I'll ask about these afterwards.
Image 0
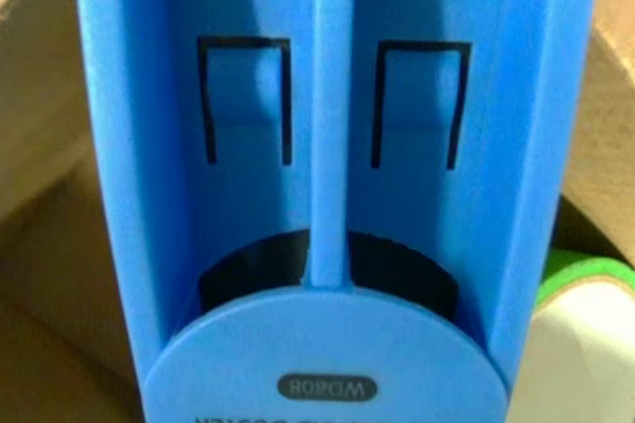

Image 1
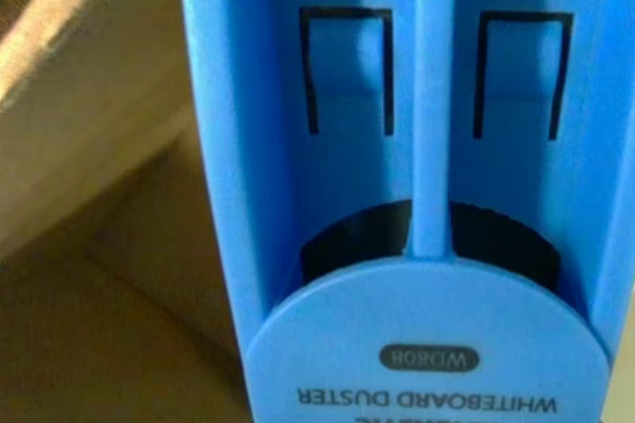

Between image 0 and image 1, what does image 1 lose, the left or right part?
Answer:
right
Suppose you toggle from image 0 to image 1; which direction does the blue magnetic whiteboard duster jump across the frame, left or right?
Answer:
right
